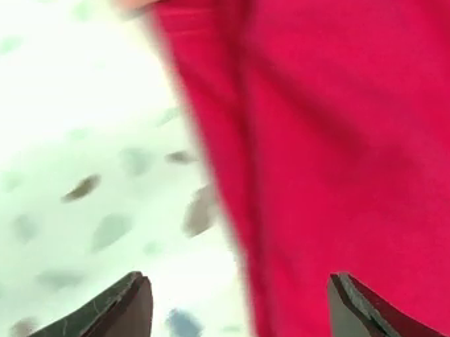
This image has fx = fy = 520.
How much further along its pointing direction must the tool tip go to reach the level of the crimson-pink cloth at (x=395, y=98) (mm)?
About 123 millimeters
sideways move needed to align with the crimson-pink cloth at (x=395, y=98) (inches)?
2.9 inches to the right
